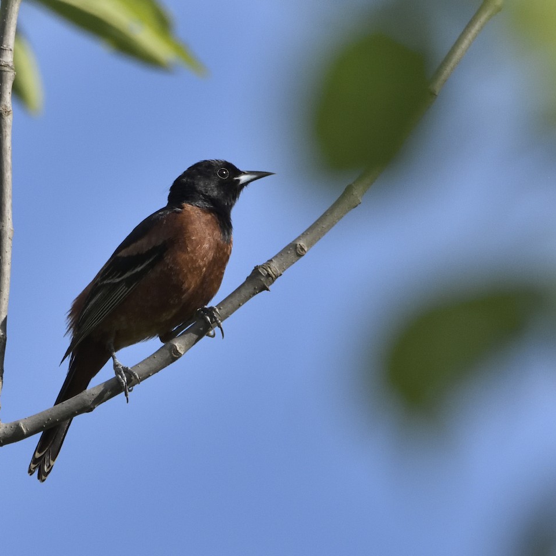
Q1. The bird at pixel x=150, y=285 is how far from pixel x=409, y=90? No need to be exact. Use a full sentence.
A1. In the real scene, pixel x=409, y=90 and the bird at pixel x=150, y=285 are separated by 278 mm, point to point.

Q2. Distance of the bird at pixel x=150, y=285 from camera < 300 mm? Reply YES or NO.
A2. NO.

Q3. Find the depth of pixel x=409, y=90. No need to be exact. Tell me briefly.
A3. Along the camera's viewing axis, pixel x=409, y=90 is 207 mm out.

